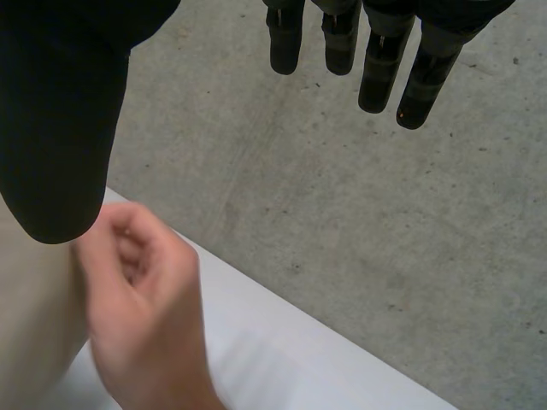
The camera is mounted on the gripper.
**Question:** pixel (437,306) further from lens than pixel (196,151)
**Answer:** No.

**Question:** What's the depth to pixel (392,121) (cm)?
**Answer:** 63.0 centimetres.

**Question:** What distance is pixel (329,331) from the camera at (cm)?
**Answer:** 68.8 centimetres.

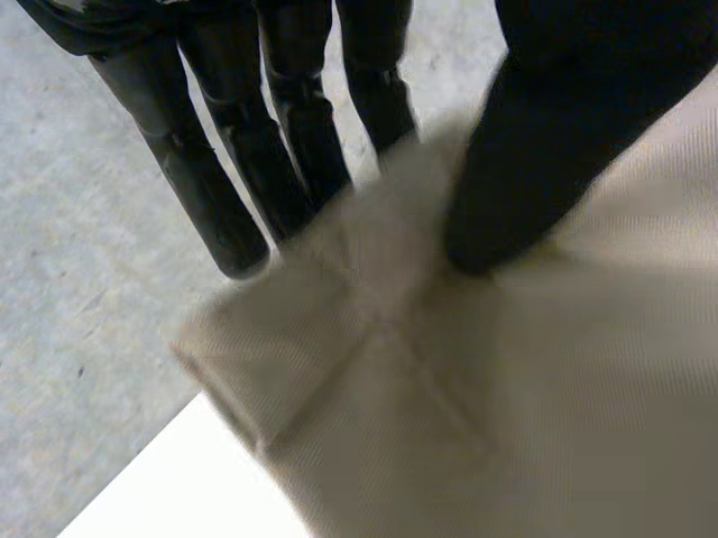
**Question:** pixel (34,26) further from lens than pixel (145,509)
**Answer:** Yes.

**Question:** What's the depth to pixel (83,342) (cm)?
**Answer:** 43.2 centimetres.

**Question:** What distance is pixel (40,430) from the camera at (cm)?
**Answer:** 41.1 centimetres.

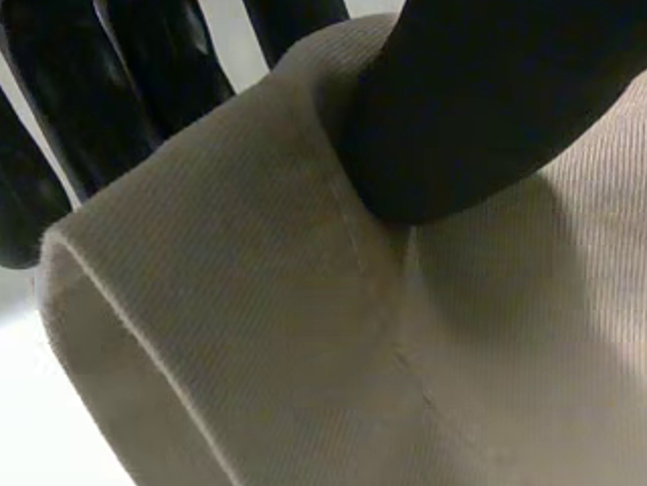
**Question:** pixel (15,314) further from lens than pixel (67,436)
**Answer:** Yes.

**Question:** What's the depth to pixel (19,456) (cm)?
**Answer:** 50.7 centimetres.

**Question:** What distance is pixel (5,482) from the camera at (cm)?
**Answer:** 48.5 centimetres.

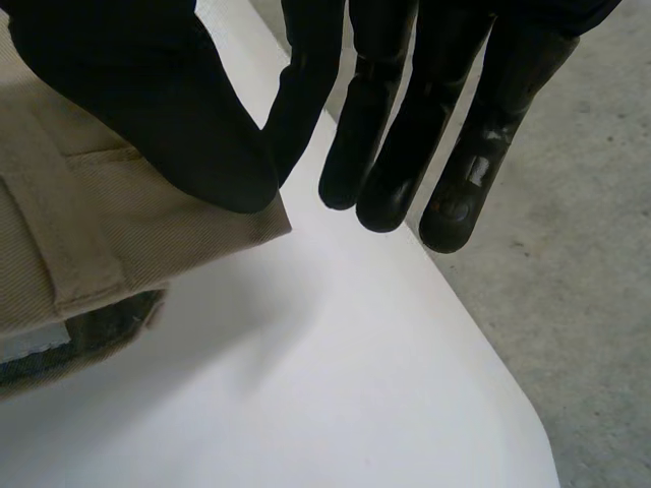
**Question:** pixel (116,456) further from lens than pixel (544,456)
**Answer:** No.

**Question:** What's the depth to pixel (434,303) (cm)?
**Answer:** 48.9 centimetres.

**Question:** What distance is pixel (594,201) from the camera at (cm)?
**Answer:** 49.7 centimetres.

